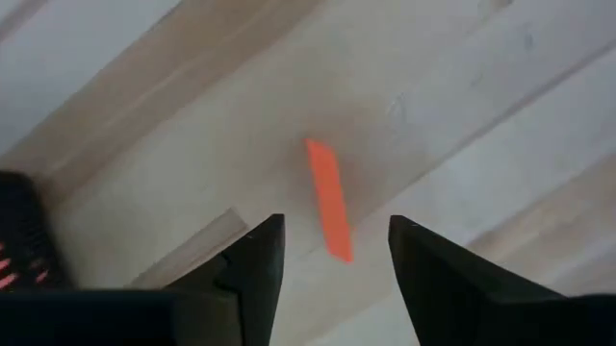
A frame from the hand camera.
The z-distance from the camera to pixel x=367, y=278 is sixteen centimetres.
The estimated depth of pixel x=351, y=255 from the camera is sixteen centimetres.
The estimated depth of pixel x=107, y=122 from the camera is fifteen centimetres.
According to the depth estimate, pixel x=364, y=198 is sixteen centimetres from the camera.
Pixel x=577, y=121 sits fifteen centimetres from the camera.
